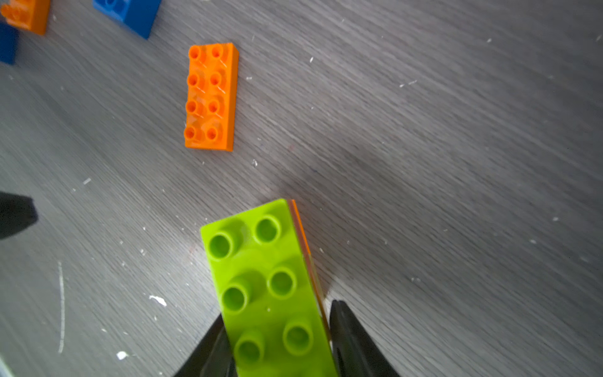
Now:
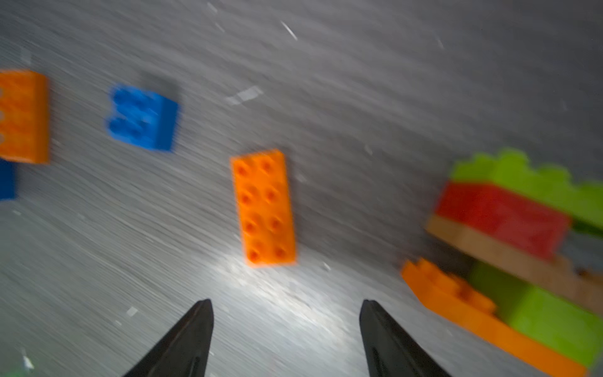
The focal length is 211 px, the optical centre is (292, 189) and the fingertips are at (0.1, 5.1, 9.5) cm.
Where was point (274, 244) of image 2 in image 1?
[209, 125]
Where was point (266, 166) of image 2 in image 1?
[216, 53]
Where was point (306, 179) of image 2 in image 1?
[252, 78]
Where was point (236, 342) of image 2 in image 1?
[166, 222]
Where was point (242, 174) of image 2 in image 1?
[195, 57]
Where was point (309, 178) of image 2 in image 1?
[255, 78]
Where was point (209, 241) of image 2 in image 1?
[161, 125]
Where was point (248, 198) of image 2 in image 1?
[196, 80]
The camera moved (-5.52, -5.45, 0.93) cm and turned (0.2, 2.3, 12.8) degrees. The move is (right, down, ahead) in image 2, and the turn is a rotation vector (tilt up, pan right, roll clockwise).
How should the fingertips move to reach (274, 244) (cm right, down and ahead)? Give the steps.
Match in image 1: (209, 125)
Lens distortion: small, but non-square pixels can throw off triangulation
Depth by eye ≈ 12.6 cm
Right of the camera ≈ -1.1 cm
Down from the camera ≈ 3.0 cm
Offset = (right, down, depth) - fingertips = (-1.1, 3.0, 12.6) - (0.1, 5.1, 9.5) = (-1.2, -2.1, 3.1) cm
Between the fingers? no
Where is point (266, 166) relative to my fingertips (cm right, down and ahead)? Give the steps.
Match in image 1: (216, 53)
Lens distortion: small, but non-square pixels can throw off triangulation
Depth by eye ≈ 12.4 cm
Right of the camera = (x - centre x) * depth / focal length = (266 - 292) * 12.4 / 211 = -1.5 cm
Down from the camera = (y - centre y) * depth / focal length = (166 - 189) * 12.4 / 211 = -1.4 cm
Offset = (right, down, depth) - fingertips = (-1.5, -1.4, 12.4) - (0.1, 5.1, 9.5) = (-1.6, -6.5, 2.9) cm
Between the fingers? no
